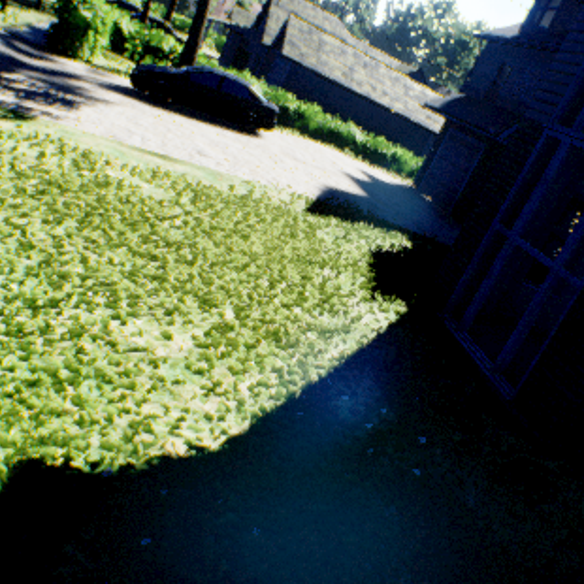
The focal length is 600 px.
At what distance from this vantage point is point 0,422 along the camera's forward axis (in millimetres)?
5218

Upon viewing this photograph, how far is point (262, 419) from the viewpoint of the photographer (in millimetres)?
6071

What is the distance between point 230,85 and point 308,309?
13.9 meters

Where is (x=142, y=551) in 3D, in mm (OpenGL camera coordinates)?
(-1017, -1808, -4429)

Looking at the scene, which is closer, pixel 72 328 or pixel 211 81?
pixel 72 328

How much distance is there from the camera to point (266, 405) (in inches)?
252

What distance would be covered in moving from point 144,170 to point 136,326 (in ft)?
20.8

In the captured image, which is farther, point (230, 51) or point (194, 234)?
point (230, 51)

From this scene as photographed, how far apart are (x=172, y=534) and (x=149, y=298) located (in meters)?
3.88

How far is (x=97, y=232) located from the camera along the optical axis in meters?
9.25

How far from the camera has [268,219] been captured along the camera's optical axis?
42.2 ft

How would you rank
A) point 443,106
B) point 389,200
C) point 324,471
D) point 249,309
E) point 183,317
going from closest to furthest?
point 324,471, point 183,317, point 249,309, point 389,200, point 443,106

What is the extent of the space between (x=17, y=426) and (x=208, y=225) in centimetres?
618

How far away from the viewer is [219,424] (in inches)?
225

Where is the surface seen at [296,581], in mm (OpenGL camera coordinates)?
(57, -2047, -4354)

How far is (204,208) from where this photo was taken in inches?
459

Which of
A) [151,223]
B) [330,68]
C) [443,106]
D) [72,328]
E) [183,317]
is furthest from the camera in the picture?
[330,68]

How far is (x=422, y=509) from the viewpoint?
562 centimetres

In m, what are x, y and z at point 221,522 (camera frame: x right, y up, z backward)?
(-0.49, -1.69, -4.57)

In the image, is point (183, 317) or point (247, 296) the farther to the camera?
point (247, 296)

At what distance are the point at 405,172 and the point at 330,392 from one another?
29.9 meters

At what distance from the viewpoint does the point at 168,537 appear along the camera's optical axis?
4.55 meters

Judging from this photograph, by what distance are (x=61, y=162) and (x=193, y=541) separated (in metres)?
8.64
